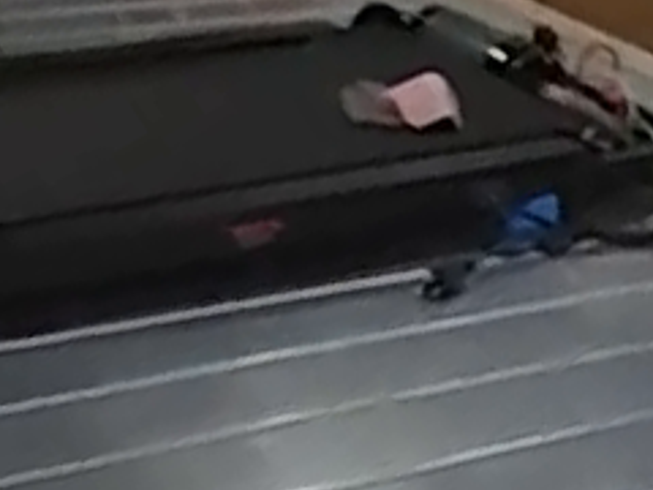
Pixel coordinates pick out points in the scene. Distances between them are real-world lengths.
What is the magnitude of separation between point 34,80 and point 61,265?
1.239 feet

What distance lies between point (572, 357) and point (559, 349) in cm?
1.7

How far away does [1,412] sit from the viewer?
134.9 centimetres

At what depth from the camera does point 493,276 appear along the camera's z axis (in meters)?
1.68

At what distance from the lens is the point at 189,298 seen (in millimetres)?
1530

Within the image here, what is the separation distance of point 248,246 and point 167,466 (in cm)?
35.6

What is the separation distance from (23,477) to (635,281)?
74.6 centimetres

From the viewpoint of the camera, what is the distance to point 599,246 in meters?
1.80

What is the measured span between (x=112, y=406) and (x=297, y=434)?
152 mm

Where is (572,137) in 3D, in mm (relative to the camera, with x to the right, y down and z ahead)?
(273, -118, 1915)

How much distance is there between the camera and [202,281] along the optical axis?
1551 mm

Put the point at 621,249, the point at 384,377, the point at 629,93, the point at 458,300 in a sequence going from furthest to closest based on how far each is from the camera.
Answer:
the point at 629,93, the point at 621,249, the point at 458,300, the point at 384,377

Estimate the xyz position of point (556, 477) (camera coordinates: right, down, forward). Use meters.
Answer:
(0.181, 0.183, 1.337)

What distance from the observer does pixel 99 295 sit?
1.50m

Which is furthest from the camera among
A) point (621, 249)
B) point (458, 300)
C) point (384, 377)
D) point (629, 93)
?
point (629, 93)

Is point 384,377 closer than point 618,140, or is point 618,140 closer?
point 384,377

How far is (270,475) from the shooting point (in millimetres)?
1302

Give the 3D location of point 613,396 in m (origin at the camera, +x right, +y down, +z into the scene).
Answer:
(0.247, 0.130, 1.467)

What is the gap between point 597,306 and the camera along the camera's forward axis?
1682mm

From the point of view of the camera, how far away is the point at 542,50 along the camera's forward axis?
7.001 feet

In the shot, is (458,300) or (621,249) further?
(621,249)

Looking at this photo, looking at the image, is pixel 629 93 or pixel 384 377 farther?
pixel 629 93

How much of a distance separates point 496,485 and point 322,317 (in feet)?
0.94
